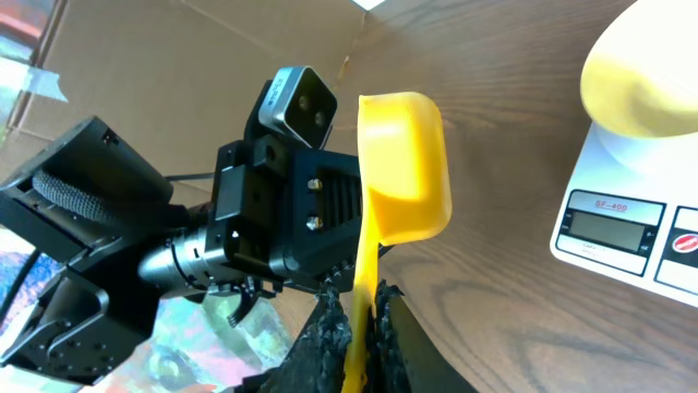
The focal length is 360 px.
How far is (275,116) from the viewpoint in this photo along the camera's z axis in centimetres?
20.7

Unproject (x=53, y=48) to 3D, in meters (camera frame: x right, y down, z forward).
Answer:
(-0.578, -0.289, 0.693)

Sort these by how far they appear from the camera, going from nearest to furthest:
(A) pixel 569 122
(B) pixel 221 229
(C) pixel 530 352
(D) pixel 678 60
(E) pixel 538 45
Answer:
(B) pixel 221 229, (D) pixel 678 60, (C) pixel 530 352, (A) pixel 569 122, (E) pixel 538 45

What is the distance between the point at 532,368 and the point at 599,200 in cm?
15.5

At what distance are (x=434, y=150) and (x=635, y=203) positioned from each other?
0.795 feet

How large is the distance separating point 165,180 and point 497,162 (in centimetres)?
35.3

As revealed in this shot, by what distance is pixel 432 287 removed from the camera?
0.436m

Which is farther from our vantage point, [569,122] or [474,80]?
[474,80]

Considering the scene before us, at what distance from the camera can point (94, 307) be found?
0.680 feet

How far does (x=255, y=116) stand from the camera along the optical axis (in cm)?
21.8

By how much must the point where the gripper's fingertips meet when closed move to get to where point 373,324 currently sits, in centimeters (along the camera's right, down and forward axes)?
(0.7, -0.5, -1.3)

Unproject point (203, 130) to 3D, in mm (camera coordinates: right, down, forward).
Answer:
(-335, -150, 830)

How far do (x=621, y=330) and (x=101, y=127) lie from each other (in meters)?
0.371

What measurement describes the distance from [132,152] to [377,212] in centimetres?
15.7

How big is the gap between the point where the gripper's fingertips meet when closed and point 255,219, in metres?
0.087

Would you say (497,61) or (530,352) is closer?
(530,352)

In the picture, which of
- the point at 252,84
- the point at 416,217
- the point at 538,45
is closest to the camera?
the point at 416,217

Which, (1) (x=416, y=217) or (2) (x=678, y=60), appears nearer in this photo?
(1) (x=416, y=217)

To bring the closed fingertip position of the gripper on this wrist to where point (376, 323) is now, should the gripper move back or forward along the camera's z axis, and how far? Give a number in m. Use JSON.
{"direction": "back", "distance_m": 0.017}

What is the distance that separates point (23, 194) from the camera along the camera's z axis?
0.174 m

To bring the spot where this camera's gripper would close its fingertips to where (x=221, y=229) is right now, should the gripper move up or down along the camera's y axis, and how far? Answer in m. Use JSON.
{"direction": "up", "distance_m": 0.019}

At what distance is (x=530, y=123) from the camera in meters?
0.393

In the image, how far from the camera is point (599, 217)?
0.283 metres

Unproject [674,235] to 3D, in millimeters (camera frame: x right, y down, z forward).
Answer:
(226, 28, 240)

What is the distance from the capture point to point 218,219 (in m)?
0.161

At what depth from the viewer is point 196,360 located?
2.994 ft

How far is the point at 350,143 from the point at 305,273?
2.042ft
